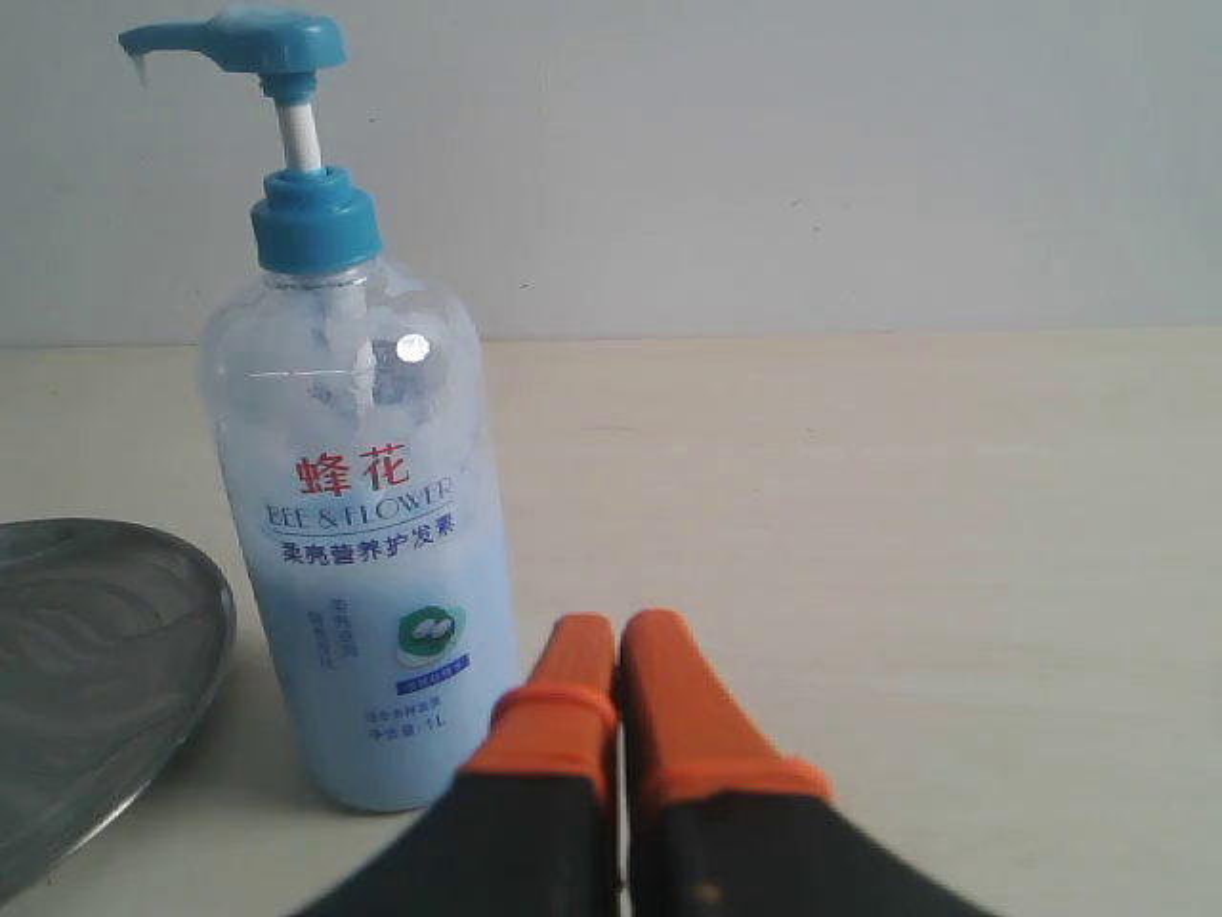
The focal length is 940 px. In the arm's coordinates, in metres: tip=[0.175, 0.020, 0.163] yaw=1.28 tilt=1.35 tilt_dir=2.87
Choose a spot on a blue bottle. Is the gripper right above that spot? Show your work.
Blue bottle: at (363, 553)
Where the gripper would land: below the picture
Gap right in the picture ≈ -0.078 m
Gap up in the picture ≈ 0.136 m
Picture right, in the arm's axes = (cos(yaw), sin(yaw)) = (cos(1.28), sin(1.28)) = (0.287, 0.958)
Picture up, in the arm's axes = (-sin(yaw), cos(yaw)) = (-0.958, 0.287)
Move = gap right · picture right + gap up · picture up = -0.078 · (0.287, 0.958) + 0.136 · (-0.958, 0.287) = (-0.153, -0.036) m
Target = tip + move = (0.175, 0.020) + (-0.153, -0.036) = (0.022, -0.016) m
Distance to move = √((-0.153)² + (-0.036)²) = 0.157 m
Lined up (within 0.02 m)? 0.157 ≥ 0.02, so no
